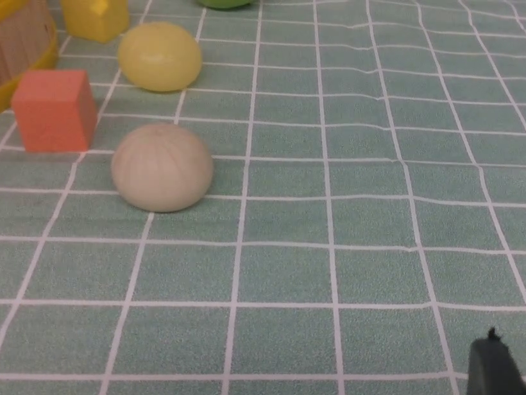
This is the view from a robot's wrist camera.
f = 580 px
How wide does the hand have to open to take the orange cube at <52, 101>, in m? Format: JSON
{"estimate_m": 0.048}
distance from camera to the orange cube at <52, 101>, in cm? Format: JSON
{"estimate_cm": 32.9}
